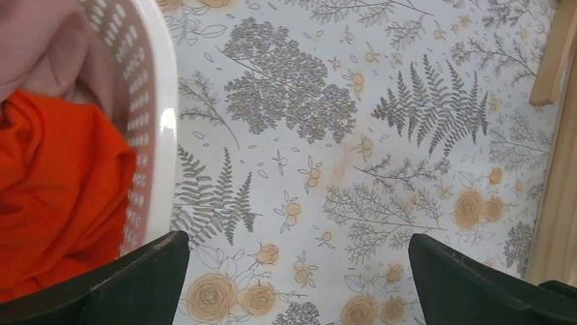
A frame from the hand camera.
Is the dusty pink garment at x=39, y=29 sitting left or right of the fingertips? Tell me briefly. Pretty sure it's left.
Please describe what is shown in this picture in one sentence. A white perforated basket holding orange and dusty pink fabric stands on a pale surface with a botanical print, with a light wooden piece at the right and two dark gripper fingers at the bottom.
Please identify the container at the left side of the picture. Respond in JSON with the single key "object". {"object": "white perforated basket"}
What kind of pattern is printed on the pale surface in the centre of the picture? Ferns, flowers and other plants
